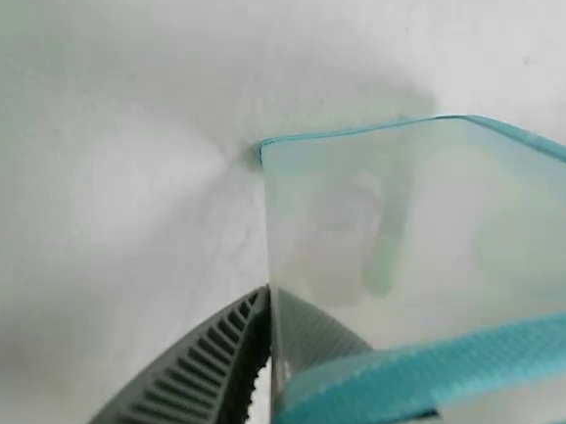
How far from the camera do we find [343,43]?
0.280 meters

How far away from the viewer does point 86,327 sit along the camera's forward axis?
27.5cm

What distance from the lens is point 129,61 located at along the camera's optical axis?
0.278 metres

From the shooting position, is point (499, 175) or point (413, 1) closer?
point (499, 175)

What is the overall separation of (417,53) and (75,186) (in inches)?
9.04

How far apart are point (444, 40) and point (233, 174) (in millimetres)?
160

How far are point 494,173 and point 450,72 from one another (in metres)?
0.104

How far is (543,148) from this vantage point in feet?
0.760

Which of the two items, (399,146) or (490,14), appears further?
(490,14)

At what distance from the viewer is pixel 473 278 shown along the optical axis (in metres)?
0.200

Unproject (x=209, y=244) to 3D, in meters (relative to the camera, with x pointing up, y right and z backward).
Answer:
(-0.020, -0.046, -0.277)

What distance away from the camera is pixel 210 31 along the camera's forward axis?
279 millimetres

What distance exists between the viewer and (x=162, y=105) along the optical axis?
0.277 m

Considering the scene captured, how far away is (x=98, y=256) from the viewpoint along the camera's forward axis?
0.276 meters

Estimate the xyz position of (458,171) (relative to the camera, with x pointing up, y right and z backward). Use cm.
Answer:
(1.9, 8.2, -20.5)

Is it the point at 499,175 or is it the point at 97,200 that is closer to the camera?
the point at 499,175

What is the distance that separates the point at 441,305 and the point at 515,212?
2.21 inches

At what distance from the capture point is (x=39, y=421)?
274 mm

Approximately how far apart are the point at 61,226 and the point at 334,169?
6.98 inches

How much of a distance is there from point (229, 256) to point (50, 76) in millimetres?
156

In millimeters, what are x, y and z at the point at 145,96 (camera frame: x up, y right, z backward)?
(72, -85, -277)
